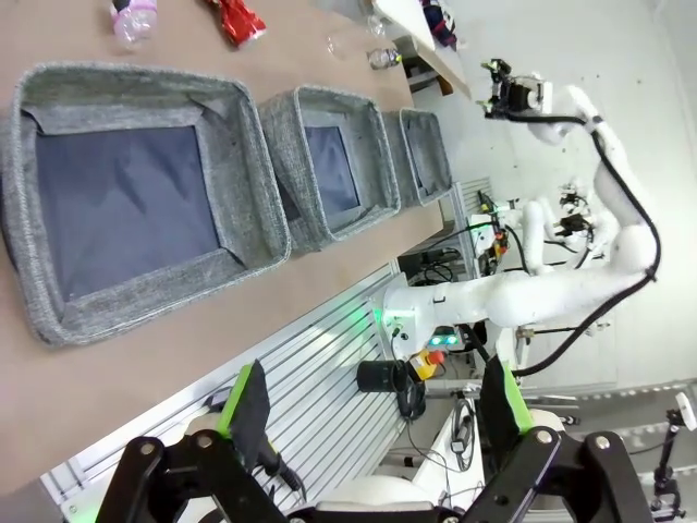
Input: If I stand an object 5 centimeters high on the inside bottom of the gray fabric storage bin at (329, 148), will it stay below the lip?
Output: yes
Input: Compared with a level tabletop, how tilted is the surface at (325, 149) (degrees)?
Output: 1
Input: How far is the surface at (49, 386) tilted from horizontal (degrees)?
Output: 0
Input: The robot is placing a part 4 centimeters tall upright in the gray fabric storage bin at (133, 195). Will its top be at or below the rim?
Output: yes
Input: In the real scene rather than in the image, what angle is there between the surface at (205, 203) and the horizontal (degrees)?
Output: 2
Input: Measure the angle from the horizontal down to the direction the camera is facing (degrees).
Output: 32
